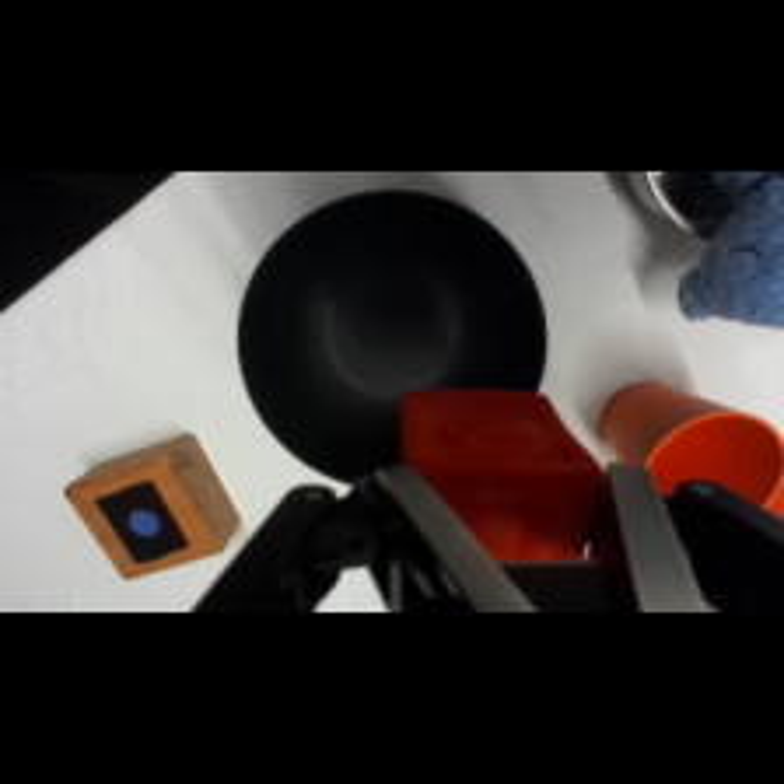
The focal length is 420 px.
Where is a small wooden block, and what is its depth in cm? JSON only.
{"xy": [152, 505], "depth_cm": 30.4}
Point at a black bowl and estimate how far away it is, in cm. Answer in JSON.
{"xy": [376, 323], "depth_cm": 29.3}
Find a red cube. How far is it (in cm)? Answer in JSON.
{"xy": [495, 474], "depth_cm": 11.3}
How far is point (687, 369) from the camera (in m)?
0.29
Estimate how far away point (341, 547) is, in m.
0.10
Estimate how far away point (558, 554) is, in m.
0.12
